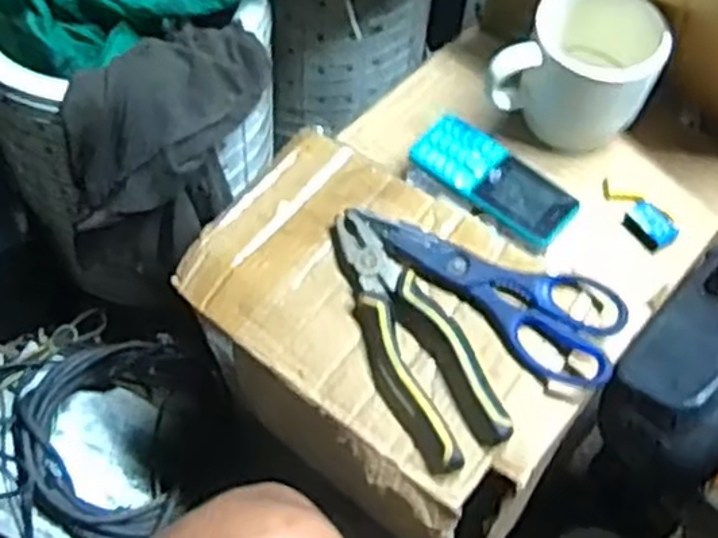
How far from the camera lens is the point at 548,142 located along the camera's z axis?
71.9 cm

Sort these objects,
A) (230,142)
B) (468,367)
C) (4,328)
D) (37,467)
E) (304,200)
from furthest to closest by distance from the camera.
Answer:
(4,328) → (230,142) → (37,467) → (304,200) → (468,367)

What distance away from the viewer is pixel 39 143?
31.95 inches

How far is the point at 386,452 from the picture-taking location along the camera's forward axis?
597mm

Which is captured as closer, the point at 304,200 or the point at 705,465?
the point at 705,465

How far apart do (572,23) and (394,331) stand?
274 mm

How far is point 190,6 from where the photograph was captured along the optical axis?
80.7 cm

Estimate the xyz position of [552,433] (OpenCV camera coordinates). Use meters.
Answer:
(0.122, 0.104, 0.577)

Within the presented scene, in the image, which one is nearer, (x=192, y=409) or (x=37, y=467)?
(x=37, y=467)

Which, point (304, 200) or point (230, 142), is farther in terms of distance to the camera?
point (230, 142)

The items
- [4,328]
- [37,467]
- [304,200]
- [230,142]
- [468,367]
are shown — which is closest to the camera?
[468,367]

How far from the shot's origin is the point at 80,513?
78.2 cm

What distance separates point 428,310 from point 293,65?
1.555ft

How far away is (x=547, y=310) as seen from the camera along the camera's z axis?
0.616 meters

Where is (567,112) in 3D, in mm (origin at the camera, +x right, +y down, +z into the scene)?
(158, -119, 697)

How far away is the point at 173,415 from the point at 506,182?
0.420 metres

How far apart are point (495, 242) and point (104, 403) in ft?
1.405

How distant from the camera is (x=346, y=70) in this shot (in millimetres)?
1017

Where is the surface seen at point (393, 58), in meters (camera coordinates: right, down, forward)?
(0.039, -0.242, 1.040)

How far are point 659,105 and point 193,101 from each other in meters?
0.388

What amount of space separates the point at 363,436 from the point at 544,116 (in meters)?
0.289

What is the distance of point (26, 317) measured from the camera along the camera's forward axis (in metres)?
1.016

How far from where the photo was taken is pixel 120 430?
33.43 inches
